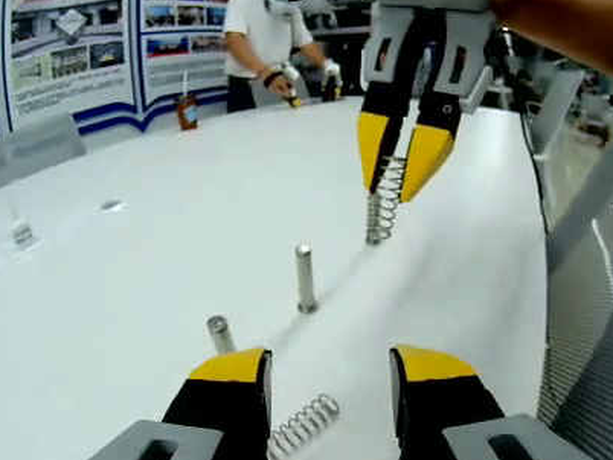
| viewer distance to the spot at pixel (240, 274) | 31 centimetres |
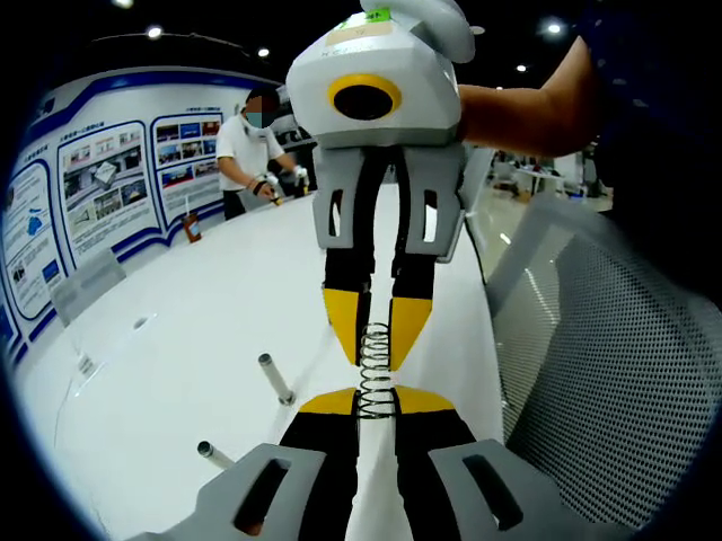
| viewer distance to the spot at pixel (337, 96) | 7 centimetres |
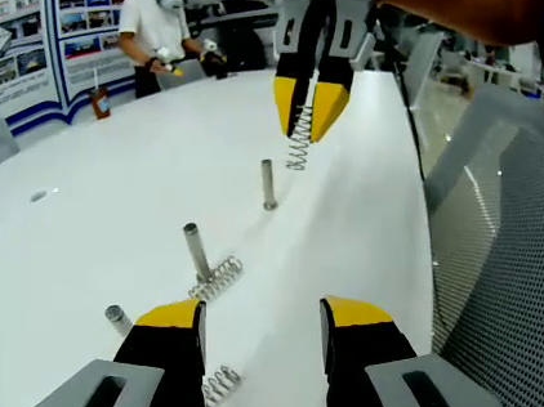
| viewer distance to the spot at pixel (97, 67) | 184 centimetres |
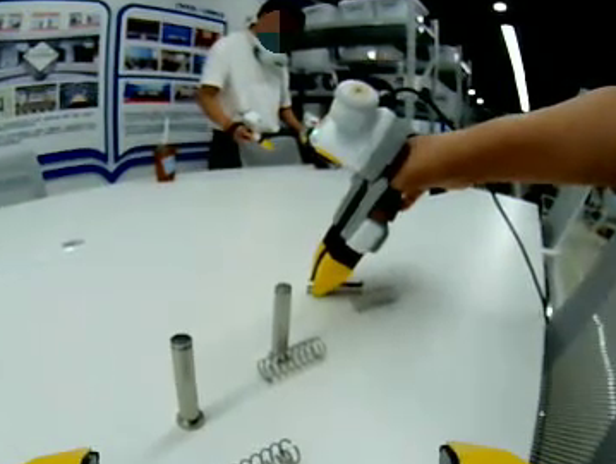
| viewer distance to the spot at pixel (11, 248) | 44 centimetres |
